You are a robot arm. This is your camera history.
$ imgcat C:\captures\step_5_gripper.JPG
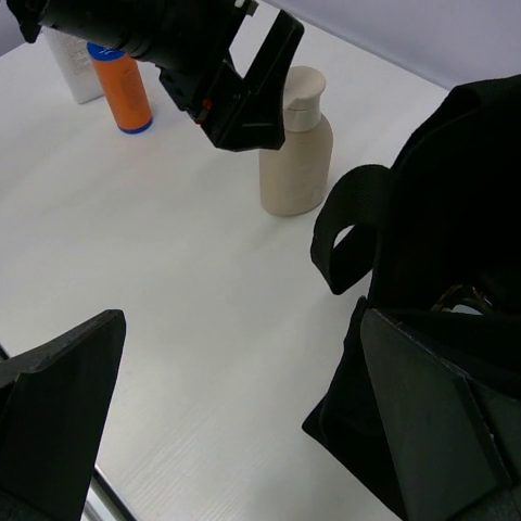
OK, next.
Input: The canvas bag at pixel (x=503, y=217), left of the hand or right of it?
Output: Right
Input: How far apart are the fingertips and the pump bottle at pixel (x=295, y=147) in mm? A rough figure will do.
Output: 335 mm
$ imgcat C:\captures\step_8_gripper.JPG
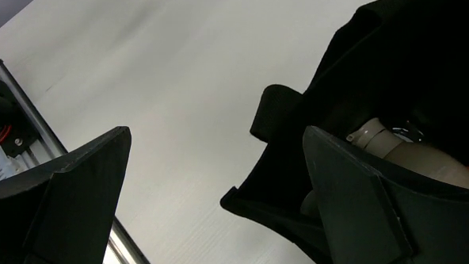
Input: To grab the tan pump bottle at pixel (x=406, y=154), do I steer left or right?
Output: Right
